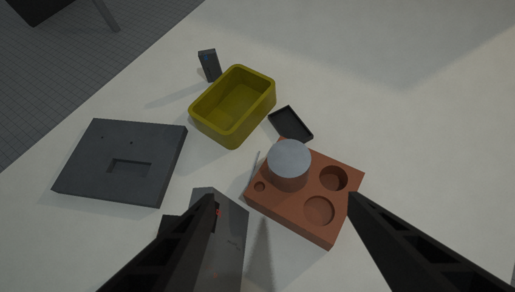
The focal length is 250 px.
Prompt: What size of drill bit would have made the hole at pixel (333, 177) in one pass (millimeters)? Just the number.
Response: 37

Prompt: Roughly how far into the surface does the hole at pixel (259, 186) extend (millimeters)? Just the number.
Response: 11

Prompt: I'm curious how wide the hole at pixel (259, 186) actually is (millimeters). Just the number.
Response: 15

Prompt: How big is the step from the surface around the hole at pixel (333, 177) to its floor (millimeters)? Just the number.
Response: 29

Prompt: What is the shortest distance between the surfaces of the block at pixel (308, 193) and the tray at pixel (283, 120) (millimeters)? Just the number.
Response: 8

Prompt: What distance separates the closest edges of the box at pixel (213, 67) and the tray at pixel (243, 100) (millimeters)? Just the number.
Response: 27

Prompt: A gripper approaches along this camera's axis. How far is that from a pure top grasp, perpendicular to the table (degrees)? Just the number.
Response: 31

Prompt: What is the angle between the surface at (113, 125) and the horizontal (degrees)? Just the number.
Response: 0

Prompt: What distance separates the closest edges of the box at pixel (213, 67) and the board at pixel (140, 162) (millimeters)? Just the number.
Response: 118

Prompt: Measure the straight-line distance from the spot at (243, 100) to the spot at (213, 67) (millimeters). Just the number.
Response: 85

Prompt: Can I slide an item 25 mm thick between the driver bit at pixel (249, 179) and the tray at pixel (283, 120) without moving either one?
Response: Yes

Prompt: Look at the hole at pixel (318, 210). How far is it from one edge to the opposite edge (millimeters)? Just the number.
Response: 39

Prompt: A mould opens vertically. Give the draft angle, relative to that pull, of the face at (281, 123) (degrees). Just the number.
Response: 90

